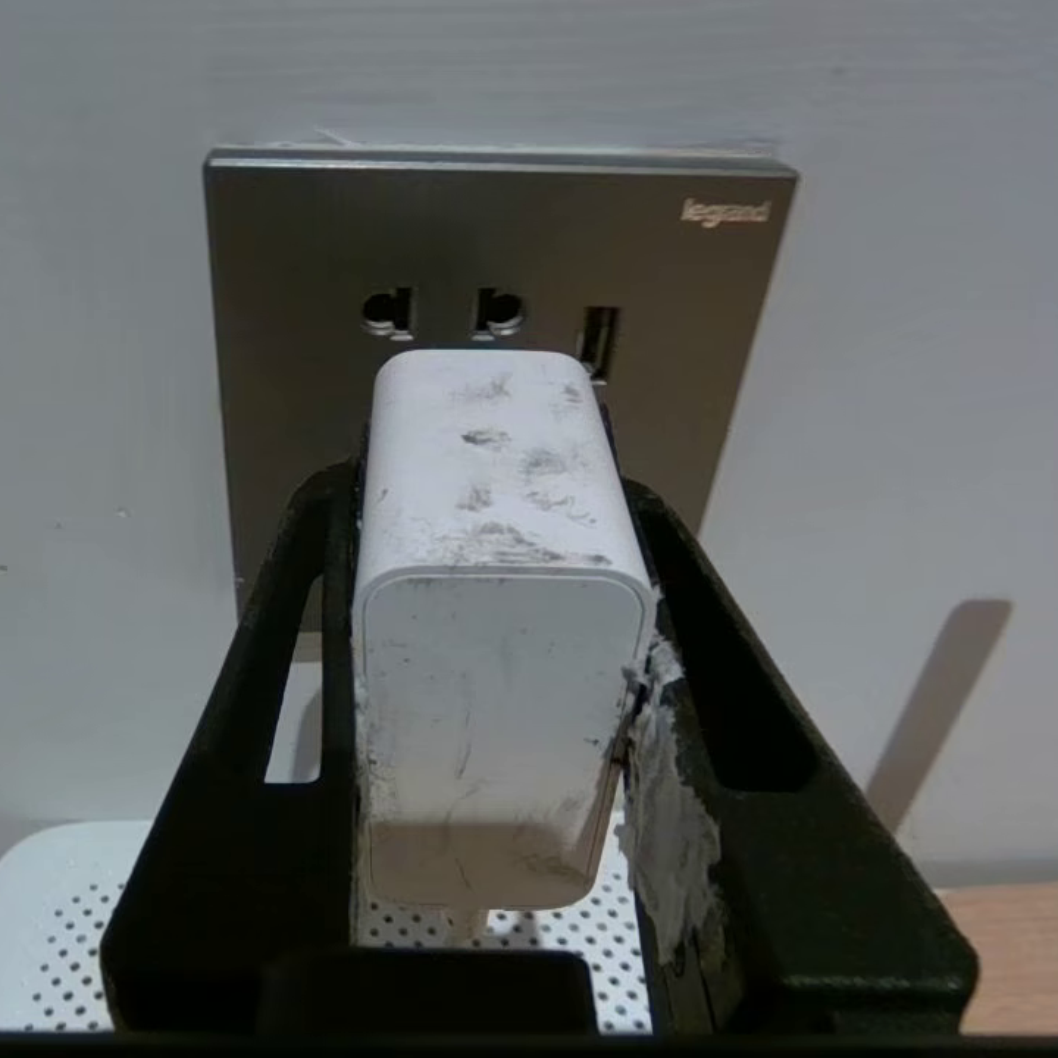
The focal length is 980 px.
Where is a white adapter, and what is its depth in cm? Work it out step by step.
Location: (503, 582)
Endpoints: (354, 628), (650, 628)
Span in pixels = 650 - 354 = 296 px
Actual span ~ 2.9 cm
Distance = focal length * actual span / span in pixels = 980 * 2.9 / 296 = 9.6 cm
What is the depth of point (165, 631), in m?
0.19
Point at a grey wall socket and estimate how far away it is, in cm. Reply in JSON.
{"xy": [634, 232], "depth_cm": 14.4}
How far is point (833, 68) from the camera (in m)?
0.14
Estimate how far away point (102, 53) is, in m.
0.13
